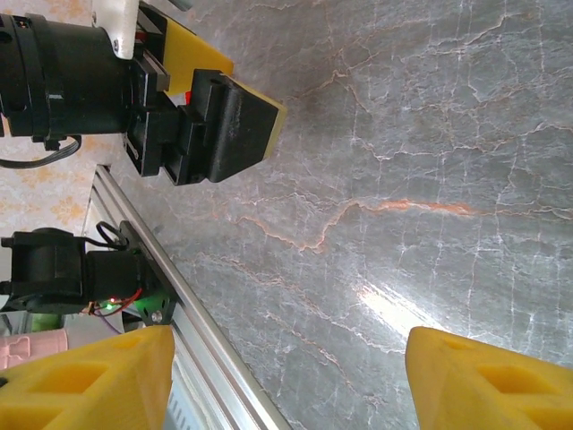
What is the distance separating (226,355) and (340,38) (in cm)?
27.5

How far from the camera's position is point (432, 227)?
0.188 m

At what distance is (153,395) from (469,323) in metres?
0.151

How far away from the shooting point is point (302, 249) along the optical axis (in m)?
0.258

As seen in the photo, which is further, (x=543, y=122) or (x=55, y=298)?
(x=55, y=298)

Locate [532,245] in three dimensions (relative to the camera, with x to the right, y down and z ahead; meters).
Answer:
(0.108, 0.015, 0.155)

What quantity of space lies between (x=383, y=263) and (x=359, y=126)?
0.090m

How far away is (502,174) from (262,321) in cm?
20.2

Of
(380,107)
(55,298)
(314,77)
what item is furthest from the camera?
(55,298)

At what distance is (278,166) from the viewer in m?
0.284

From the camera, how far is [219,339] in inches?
12.78

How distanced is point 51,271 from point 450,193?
38.3 cm

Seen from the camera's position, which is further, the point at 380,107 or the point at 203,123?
the point at 380,107

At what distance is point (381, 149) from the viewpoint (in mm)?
215

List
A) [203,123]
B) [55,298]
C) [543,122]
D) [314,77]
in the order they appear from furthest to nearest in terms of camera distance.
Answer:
[55,298] > [314,77] > [203,123] > [543,122]

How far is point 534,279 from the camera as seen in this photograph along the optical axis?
6.03 inches

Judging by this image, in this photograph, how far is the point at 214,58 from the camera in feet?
0.881

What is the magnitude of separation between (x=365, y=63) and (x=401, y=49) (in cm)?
2.6

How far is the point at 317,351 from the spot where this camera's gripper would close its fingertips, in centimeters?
15.9

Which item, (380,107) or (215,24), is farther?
(215,24)

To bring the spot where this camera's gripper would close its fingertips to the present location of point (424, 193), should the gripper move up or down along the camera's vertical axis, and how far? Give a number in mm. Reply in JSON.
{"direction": "up", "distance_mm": 45}

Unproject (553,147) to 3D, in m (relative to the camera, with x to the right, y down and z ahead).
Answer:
(0.116, -0.028, 0.152)

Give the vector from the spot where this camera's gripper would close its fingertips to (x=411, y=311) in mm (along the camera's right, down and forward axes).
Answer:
(67, 20, 100)

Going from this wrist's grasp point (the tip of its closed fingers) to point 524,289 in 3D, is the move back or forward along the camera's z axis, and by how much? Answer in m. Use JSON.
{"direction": "forward", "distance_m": 0.062}

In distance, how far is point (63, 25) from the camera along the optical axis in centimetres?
17.9

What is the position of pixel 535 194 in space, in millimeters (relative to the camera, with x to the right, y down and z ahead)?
(110, -8, 155)

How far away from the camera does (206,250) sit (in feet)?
1.167
